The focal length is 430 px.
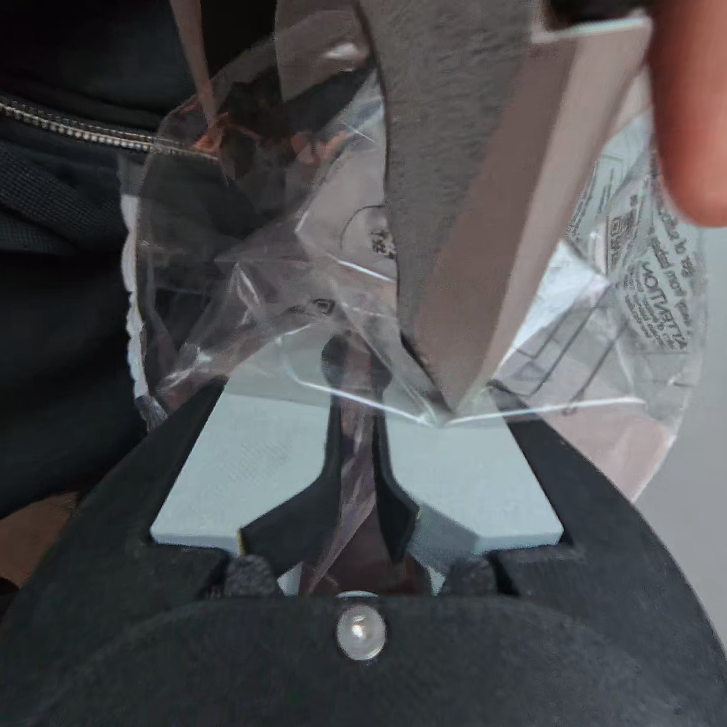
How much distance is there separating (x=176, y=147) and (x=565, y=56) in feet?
0.288

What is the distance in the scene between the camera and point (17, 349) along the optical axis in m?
0.146

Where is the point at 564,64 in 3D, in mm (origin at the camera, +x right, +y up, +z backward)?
(17, 25, -34)

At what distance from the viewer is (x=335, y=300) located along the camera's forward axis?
9.3 cm

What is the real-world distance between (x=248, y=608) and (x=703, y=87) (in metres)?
0.079

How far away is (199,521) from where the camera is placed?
6.7 cm

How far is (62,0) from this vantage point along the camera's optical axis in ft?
0.422

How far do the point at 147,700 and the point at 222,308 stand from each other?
0.070 metres

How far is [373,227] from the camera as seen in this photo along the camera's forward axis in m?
0.092

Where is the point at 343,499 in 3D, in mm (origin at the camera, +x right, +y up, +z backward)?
(-6, -35, -116)

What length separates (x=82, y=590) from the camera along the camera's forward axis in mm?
59

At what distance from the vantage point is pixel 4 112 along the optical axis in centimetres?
13.1

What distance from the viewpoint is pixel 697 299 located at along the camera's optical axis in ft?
0.355

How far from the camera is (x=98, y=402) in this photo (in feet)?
0.574

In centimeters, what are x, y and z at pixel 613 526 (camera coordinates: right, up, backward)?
(3.8, -2.5, -6.8)

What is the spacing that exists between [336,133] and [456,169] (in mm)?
56

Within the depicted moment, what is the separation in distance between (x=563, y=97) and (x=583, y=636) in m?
0.058
